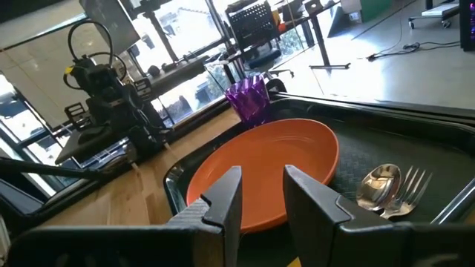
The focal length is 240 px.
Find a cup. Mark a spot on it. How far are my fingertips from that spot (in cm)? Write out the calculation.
Where the fingertips would meet: at (265, 175), depth ≈ 10.9 cm
Cup: at (246, 93), depth ≈ 49.9 cm
Forward = object depth - fingertip depth = 49.9 - 10.9 = 39.0 cm
Right of the fingertips ≈ 0.0 cm
Down from the fingertips ≈ -10.3 cm
Distance = √(forward² + right² + down²) = √(39.0² + 0.0² + (-10.3)²) = 40.3 cm
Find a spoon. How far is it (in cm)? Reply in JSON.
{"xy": [378, 188], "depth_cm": 26.5}
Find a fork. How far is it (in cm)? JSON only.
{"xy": [404, 201], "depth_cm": 25.7}
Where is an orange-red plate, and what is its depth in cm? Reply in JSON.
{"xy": [295, 142], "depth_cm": 43.0}
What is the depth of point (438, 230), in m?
0.04
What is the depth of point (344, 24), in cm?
422.5
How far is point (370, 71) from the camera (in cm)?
257.7
